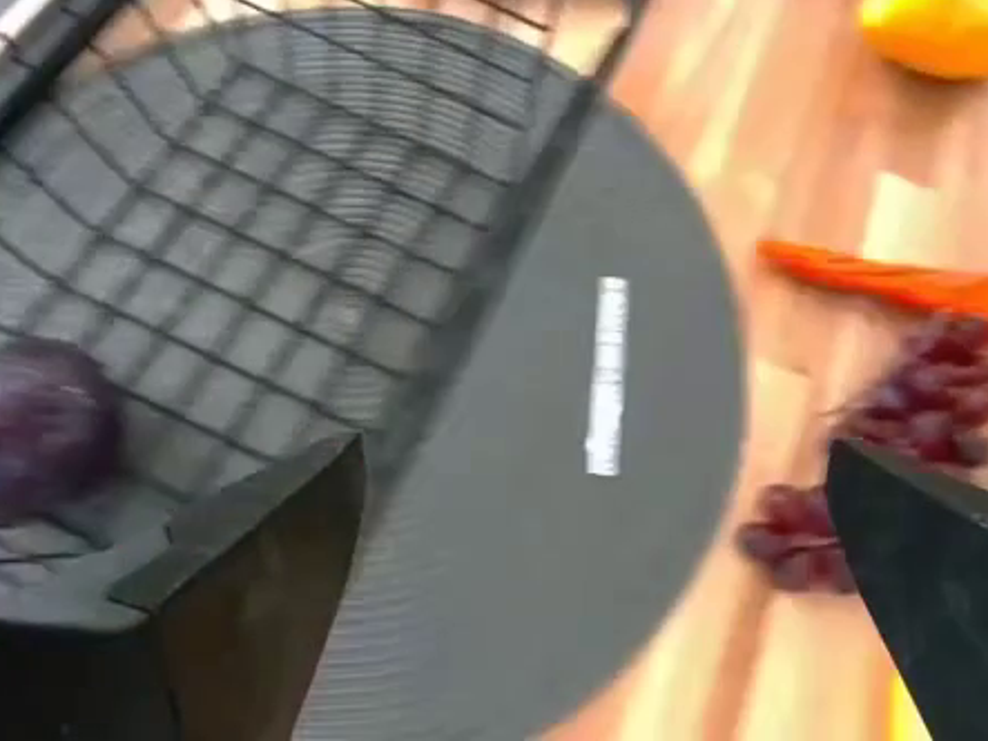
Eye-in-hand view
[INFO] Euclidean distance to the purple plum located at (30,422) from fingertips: 0.236 metres
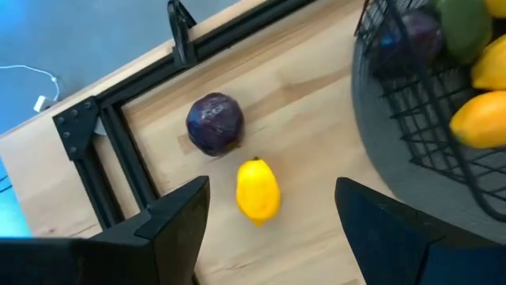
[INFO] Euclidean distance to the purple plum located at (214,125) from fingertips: 0.163 metres
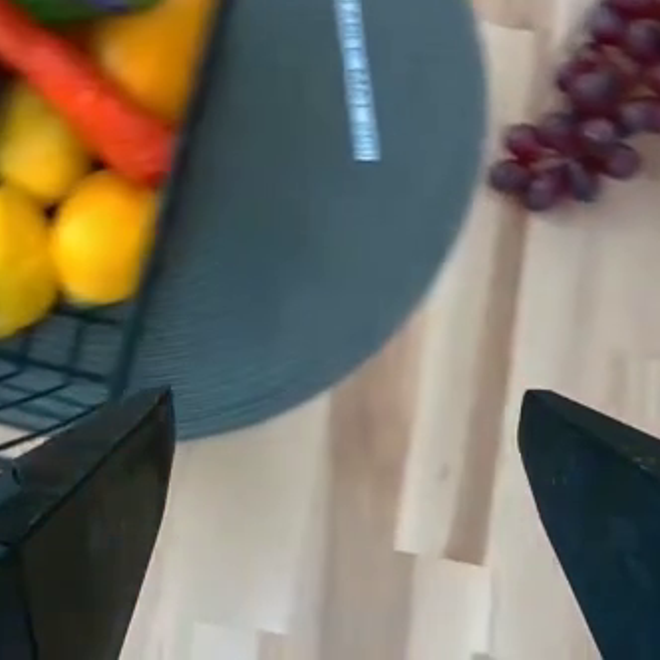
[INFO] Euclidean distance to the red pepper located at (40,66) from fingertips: 0.229 metres
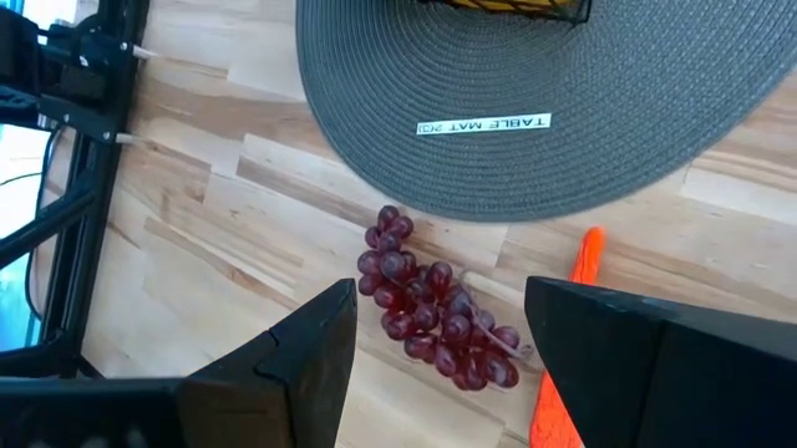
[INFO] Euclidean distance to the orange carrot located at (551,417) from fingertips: 0.194 metres
